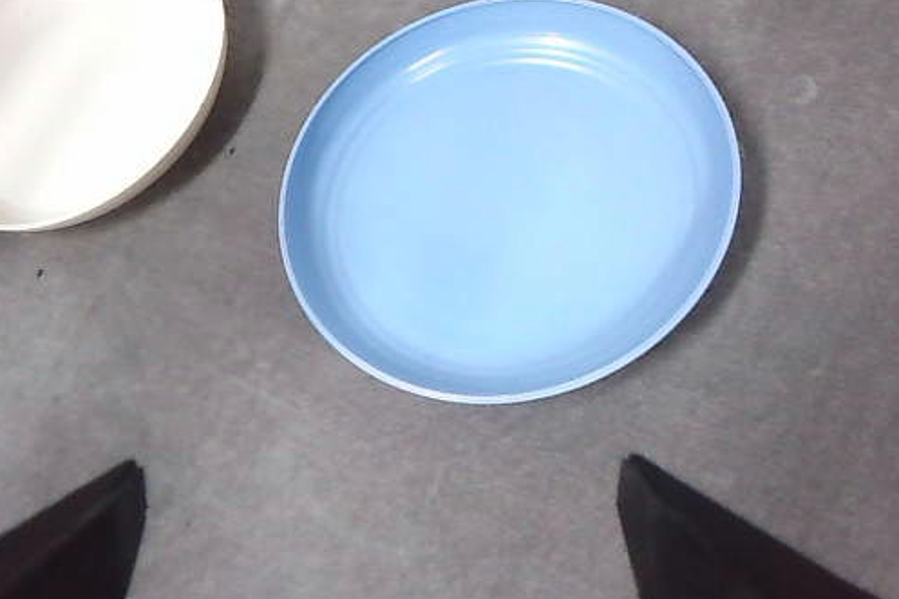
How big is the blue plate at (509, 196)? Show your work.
True size: about 19.9 cm
Opposite edges: (301, 303), (718, 94)
Size in the image = sqrt((718 - 301)^2 + (303 - 94)^2) = 466 px
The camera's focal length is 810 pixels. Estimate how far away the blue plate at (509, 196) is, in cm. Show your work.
Depth = focal length * true size / size in the image = 810 * 19.9 / 466 = 34.6 cm
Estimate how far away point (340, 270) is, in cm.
38.1
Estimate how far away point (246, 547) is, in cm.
35.1
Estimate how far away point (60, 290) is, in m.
0.432
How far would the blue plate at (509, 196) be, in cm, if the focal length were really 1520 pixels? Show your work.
Depth = focal length * true size / size in the image = 1520 * 19.9 / 466 = 64.9 cm
